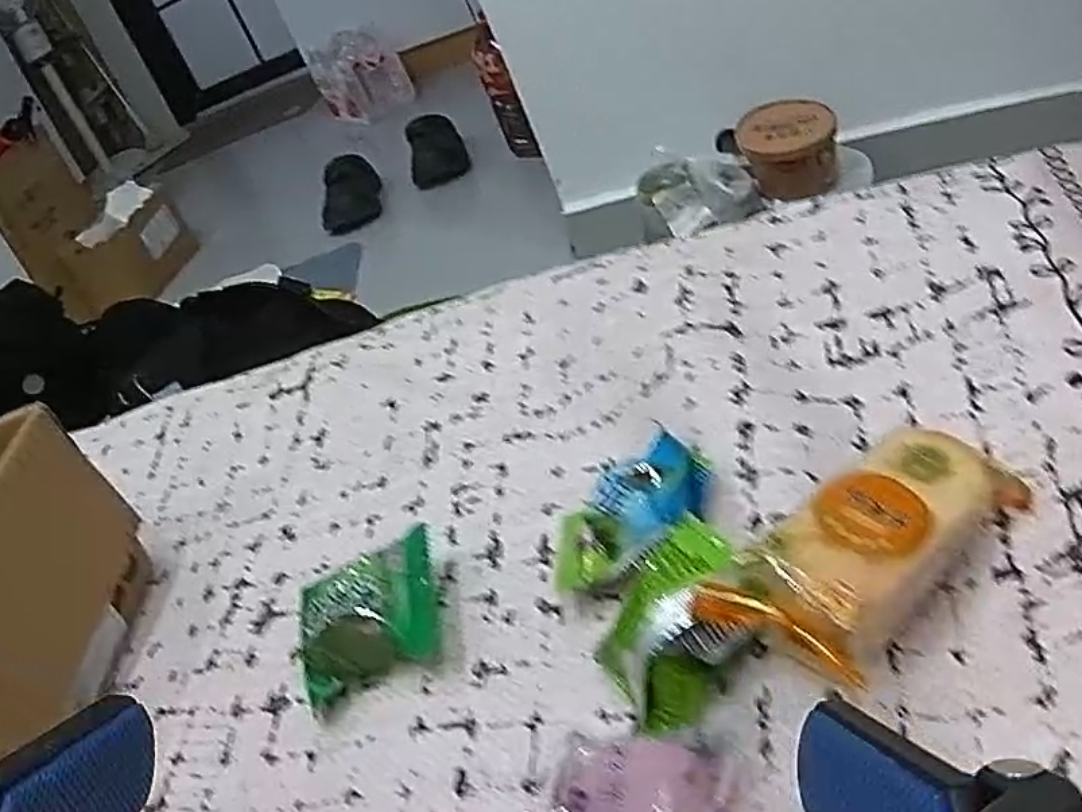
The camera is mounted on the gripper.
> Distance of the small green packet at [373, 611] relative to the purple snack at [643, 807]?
12.0 centimeters
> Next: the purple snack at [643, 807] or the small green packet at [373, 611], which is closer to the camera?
the purple snack
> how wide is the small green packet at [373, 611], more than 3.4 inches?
no
